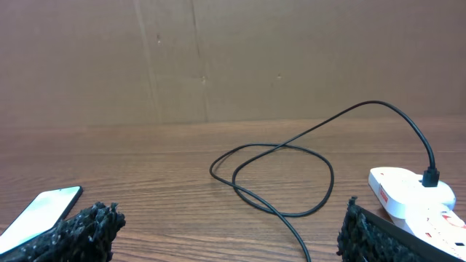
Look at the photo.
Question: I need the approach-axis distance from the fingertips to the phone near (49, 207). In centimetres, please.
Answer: 21.8

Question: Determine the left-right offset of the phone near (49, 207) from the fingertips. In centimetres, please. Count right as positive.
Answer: -29.6

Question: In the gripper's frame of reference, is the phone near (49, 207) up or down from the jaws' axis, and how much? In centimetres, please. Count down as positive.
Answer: 20.1

